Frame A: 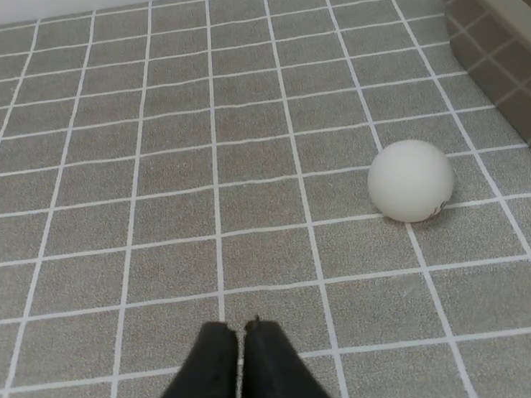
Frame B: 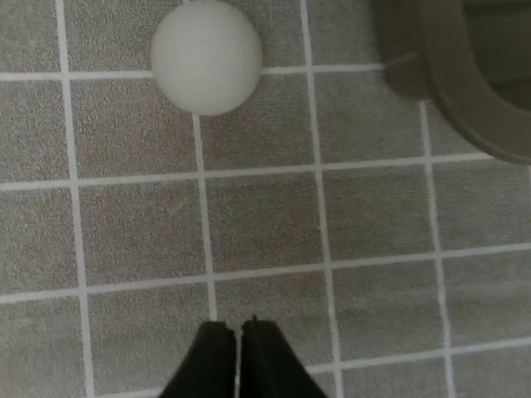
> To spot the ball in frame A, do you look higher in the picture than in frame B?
No
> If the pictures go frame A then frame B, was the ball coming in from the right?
Yes
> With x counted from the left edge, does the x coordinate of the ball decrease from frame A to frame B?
Yes
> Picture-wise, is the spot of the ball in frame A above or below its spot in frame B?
Below
